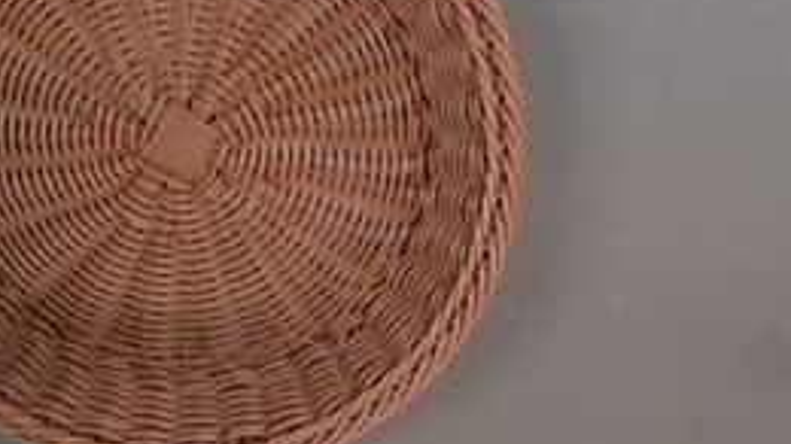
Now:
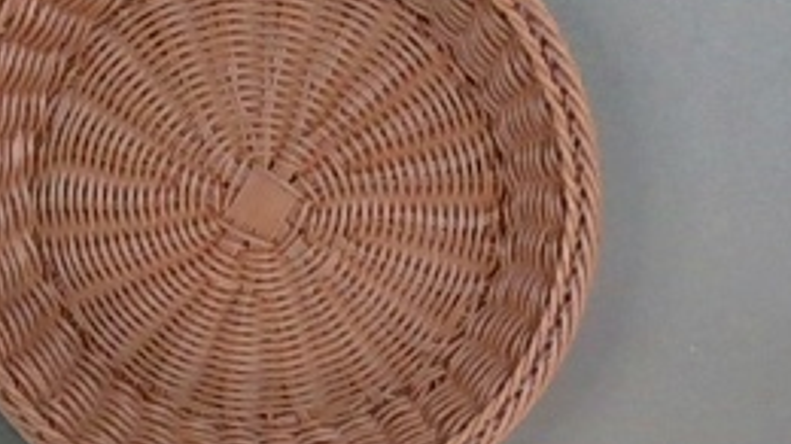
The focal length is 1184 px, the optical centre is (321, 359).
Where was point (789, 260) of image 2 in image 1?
[718, 217]
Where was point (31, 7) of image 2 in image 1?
out of view
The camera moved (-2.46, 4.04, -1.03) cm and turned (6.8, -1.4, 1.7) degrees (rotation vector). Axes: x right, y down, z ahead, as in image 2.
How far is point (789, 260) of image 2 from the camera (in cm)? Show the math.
Same point in image 1: (718, 217)
Lens distortion: small
Corrected for the turn = (718, 217) rotated by (-6.8, 1.4, -1.7) degrees = (745, 345)
Shift in y = 345 − 260 = 85 px
Pixels from centre = 345 − 359 = -14 px
Depth = (focal length × move down − pixels from centre × move ahead) / shift = (1184 × 4.04 − (-14) × (-1.03)) / 85 = (4783.36 − 14.42) / 85 = 4768.94 / 85 = 56.1 cm
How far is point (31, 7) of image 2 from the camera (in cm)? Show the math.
Same point in image 1: out of view, so can't triangulate
Depth ≈ 50.2 cm
